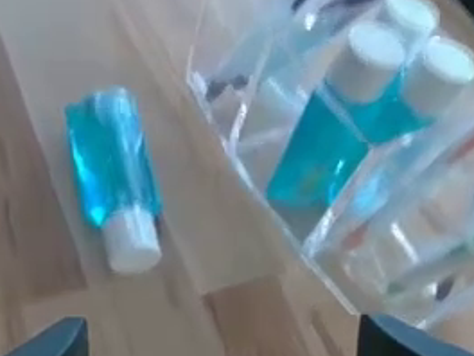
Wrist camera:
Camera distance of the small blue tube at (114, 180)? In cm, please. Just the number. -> 25.4
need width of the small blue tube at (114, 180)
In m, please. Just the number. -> 0.035
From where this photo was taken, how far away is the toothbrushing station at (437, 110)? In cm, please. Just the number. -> 21.1
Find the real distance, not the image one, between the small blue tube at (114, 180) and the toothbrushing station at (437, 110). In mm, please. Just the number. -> 131
